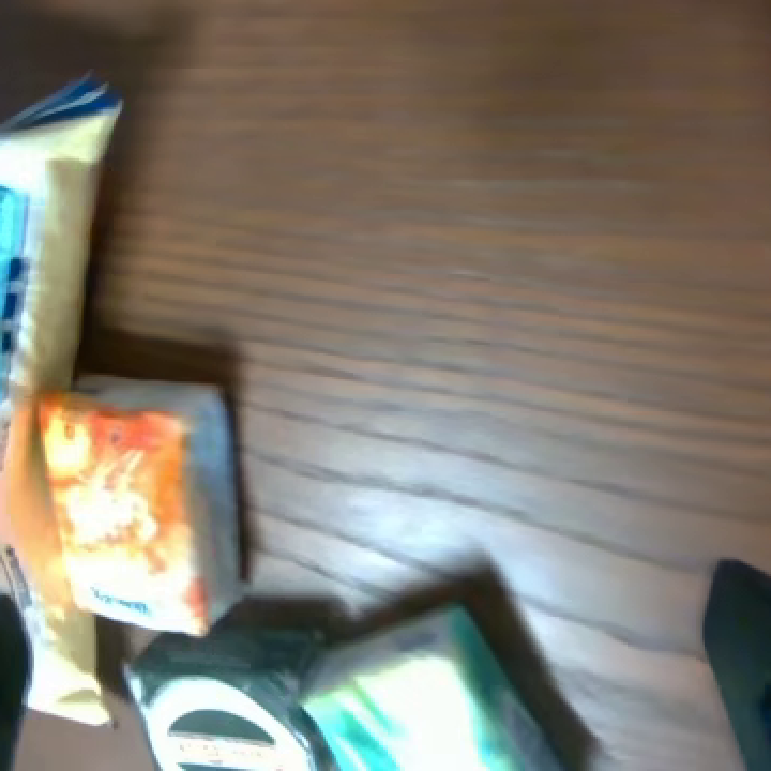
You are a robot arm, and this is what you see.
Seen from the wrist camera, the packet at pixel (135, 431) is offset from the fingertips by 0.060 m to the left.
Moving straight along its axis, the tool tip reaches the level of the packet at pixel (135, 431) after 0.099 m.
